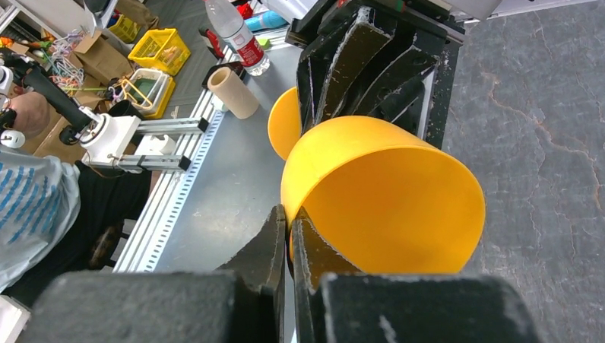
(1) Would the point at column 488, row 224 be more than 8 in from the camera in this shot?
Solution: Yes
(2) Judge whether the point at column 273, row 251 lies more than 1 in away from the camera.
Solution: Yes
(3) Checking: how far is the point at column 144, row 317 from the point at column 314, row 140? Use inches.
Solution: 5.1
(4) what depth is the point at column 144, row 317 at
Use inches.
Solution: 1.2
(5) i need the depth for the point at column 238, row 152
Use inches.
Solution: 27.8
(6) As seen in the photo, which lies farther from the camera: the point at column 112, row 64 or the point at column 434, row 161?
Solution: point at column 112, row 64
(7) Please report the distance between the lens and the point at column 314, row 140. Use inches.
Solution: 6.2
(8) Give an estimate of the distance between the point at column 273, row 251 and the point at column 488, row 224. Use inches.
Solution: 16.7
